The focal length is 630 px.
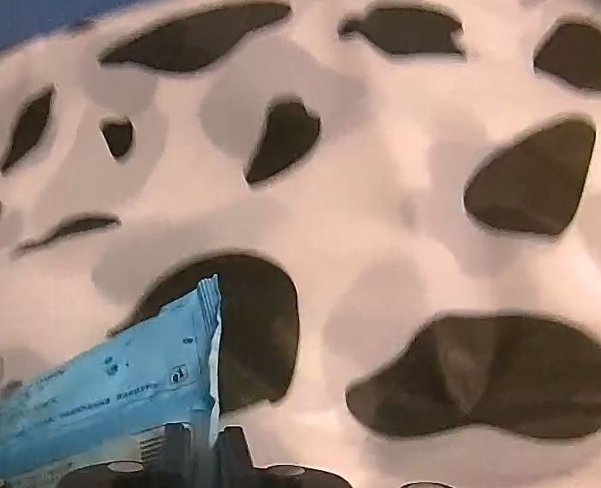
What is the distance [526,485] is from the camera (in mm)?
155

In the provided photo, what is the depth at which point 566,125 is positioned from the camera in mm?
241

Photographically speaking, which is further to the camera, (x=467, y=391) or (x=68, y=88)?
(x=68, y=88)

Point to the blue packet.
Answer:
(110, 387)

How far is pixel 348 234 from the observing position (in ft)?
0.74

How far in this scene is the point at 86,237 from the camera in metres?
0.26

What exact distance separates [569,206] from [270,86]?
136 millimetres

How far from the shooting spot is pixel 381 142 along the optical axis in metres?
0.24

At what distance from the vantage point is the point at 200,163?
0.27m

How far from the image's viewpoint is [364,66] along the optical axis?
0.27 m

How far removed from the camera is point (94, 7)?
358mm

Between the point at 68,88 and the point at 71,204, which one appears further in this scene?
the point at 68,88

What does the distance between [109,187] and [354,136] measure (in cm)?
11.5

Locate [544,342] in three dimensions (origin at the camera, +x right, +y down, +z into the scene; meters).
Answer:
(0.076, 0.029, 0.188)

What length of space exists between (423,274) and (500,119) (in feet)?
0.27

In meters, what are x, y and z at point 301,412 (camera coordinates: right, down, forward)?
(0.001, 0.050, 0.189)

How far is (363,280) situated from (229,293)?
0.151ft

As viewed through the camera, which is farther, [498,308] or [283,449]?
[498,308]
